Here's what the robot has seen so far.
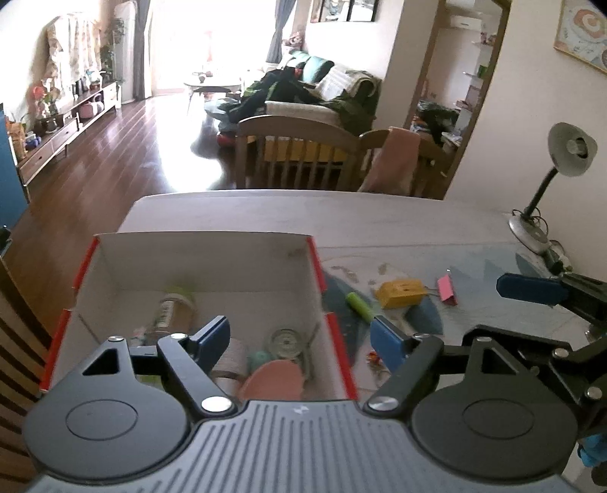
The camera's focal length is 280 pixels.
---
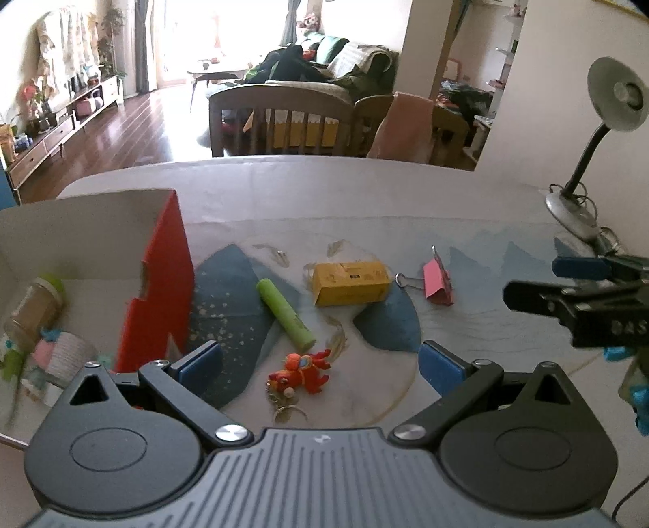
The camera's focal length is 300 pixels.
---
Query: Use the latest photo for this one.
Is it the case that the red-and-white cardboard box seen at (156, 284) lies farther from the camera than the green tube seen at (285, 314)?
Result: No
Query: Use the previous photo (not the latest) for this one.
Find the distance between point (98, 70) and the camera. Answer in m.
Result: Judging by eye, point (98, 70) is 2.4 metres from the camera.
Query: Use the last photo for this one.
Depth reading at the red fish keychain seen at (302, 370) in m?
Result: In camera coordinates, the red fish keychain seen at (302, 370) has a depth of 0.2 metres.
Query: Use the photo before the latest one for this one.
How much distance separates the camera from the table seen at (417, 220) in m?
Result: The camera sees the table seen at (417, 220) at a depth of 0.6 metres.
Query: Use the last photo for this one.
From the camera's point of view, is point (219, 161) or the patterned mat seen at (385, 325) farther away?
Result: From the camera's viewpoint, the farther of the patterned mat seen at (385, 325) and point (219, 161) is point (219, 161).
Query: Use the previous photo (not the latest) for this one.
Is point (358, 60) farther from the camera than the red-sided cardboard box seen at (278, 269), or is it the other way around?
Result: Out of point (358, 60) and the red-sided cardboard box seen at (278, 269), the one further from the camera is point (358, 60).
